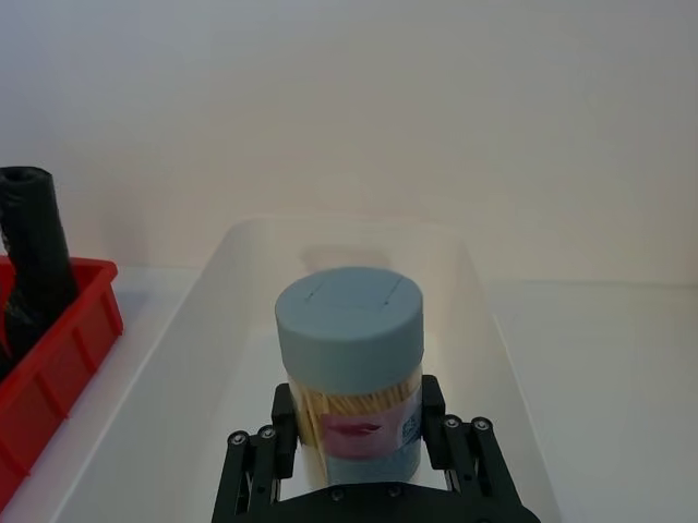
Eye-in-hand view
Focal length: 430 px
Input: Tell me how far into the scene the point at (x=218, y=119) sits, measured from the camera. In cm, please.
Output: about 42.0cm
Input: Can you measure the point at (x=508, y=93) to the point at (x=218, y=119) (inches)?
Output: about 10.9in
